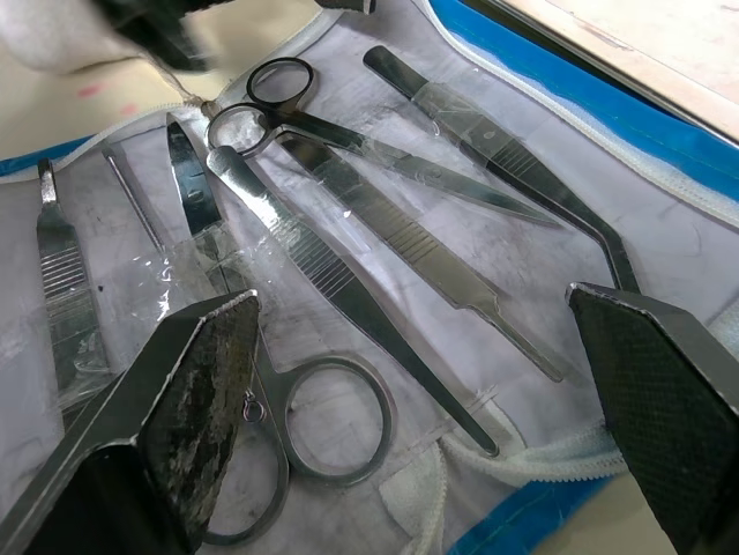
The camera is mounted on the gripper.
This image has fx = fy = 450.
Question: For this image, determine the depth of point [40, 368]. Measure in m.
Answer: 0.104 m

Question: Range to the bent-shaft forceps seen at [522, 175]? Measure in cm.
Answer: 11.4 cm

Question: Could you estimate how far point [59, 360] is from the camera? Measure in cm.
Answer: 10.4 cm

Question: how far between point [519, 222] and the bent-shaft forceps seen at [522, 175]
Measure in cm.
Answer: 1.4 cm

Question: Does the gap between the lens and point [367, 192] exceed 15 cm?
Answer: no

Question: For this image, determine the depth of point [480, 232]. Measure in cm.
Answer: 10.9 cm

